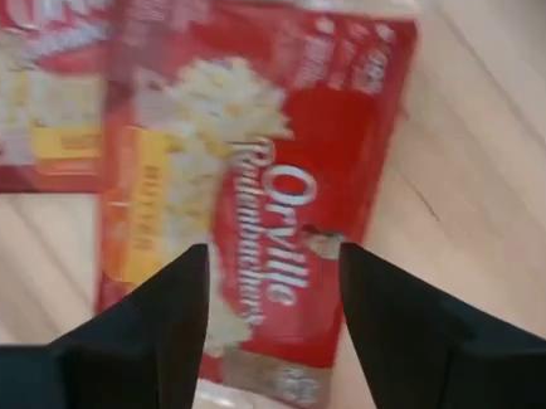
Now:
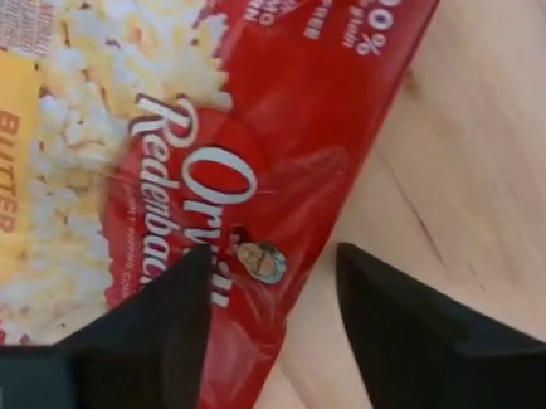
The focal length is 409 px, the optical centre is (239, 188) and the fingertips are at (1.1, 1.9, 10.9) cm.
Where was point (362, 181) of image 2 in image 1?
[386, 181]
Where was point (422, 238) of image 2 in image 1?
[432, 218]
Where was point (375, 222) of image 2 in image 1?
[399, 210]
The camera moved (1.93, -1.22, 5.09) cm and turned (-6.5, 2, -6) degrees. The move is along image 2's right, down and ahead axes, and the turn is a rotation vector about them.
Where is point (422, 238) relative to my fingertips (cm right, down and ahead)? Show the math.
Match in image 1: (432, 218)
Lens distortion: small
With the camera's turn undone = (432, 218) rotated by (6.5, -2, 6) degrees = (412, 190)
Parallax in y = 190 − 238 = -48 px
Pixels from centre = 190 − 188 = 2 px
Depth = (focal length × move down − pixels from centre × move ahead) / parallax = (409 × (-1.22) − 2 × 5.09) / (-48) = (-498.98 − 10.18) / (-48) = -509.16 / (-48) = 10.6 cm
Right of the camera = (x − centre x) × depth / focal length = (422 − 239) × 10.6 / 409 = 4.7 cm
Down from the camera = (y − centre y) × depth / focal length = (238 − 188) × 10.6 / 409 = 1.3 cm
From the fingertips = (right, down, depth) − fingertips = (4.7, 1.3, 10.6) − (1.1, 1.9, 10.9) = (3.6, -0.6, -0.3) cm
Between the fingers? maybe
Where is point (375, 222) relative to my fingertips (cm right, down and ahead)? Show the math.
Match in image 1: (399, 210)
Lens distortion: small
With the camera's turn undone = (399, 210) rotated by (6.5, -2, 6) degrees = (382, 179)
Parallax in y = 179 − 222 = -43 px
Pixels from centre = 179 − 188 = -9 px
Depth = (focal length × move down − pixels from centre × move ahead) / parallax = (409 × (-1.22) − (-9) × 5.09) / (-43) = (-498.98 − (-45.81)) / (-43) = -453.17 / (-43) = 10.5 cm
Right of the camera = (x − centre x) × depth / focal length = (375 − 239) × 10.5 / 409 = 3.5 cm
Down from the camera = (y − centre y) × depth / focal length = (222 − 188) × 10.5 / 409 = 0.9 cm
From the fingertips = (right, down, depth) − fingertips = (3.5, 0.9, 10.5) − (1.1, 1.9, 10.9) = (2.4, -1.0, -0.4) cm
Between the fingers? maybe
